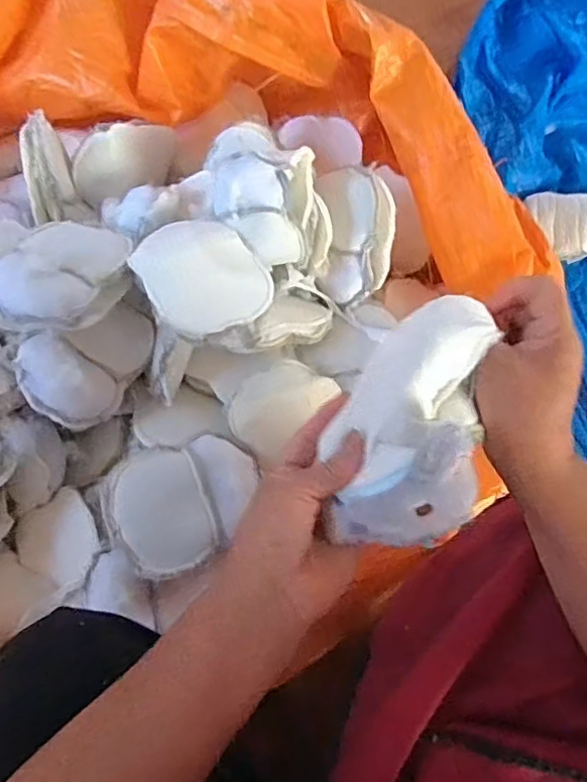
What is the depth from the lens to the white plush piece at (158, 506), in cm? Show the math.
Opposite edges: (138, 451), (183, 572)
Real size across the line of sight ≈ 14.3 cm
Apparent size = √((183 − 138)² + (572 − 451)²) = 129 px
Focal length ≈ 580 px
Distance from the camera = focal length × real size ÷ apparent size = 580 × 14.3 ÷ 129 = 64.3 cm
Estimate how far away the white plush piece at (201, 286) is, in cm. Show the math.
Opposite edges: (172, 223), (230, 328)
Real size across the line of sight ≈ 14.2 cm
Apparent size = √((230 − 172)² + (328 − 223)²) = 120 px
Distance from the camera = focal length × real size ÷ apparent size = 580 × 14.2 ÷ 120 = 68.6 cm
